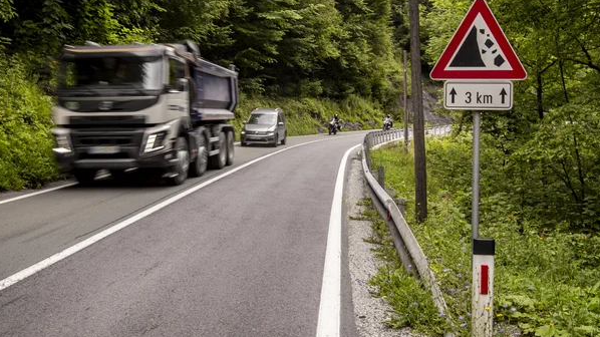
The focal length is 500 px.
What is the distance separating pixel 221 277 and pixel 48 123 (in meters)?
10.4

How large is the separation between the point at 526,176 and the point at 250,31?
23.2 m

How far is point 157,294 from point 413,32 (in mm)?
6103

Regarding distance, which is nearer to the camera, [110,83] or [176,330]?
[176,330]

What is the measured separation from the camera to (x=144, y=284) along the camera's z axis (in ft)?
15.9

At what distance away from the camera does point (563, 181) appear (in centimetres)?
1194

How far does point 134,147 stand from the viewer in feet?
32.7

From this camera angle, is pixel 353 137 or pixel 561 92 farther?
pixel 353 137

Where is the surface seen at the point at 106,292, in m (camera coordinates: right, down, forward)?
(-1.78, 1.14, 4.60)

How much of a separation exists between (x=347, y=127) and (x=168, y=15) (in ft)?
83.4

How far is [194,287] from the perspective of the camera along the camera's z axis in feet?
15.8

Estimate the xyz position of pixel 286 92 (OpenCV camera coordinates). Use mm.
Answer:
(-1106, -6191, 40432)

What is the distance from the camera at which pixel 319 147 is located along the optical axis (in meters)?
24.6

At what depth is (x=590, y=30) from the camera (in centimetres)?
982

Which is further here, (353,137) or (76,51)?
(353,137)

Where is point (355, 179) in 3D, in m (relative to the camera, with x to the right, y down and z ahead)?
(1.56, 0.29, 13.97)

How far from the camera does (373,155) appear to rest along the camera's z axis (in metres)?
20.5

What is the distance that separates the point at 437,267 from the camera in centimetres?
538

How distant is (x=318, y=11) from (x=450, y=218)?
113ft

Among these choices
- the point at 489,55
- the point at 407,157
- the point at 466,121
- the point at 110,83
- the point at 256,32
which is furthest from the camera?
the point at 256,32

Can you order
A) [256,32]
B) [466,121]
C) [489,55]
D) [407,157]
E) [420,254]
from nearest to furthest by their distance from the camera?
1. [489,55]
2. [420,254]
3. [466,121]
4. [407,157]
5. [256,32]

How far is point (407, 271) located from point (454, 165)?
14487 mm

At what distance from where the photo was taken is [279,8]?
3429 centimetres
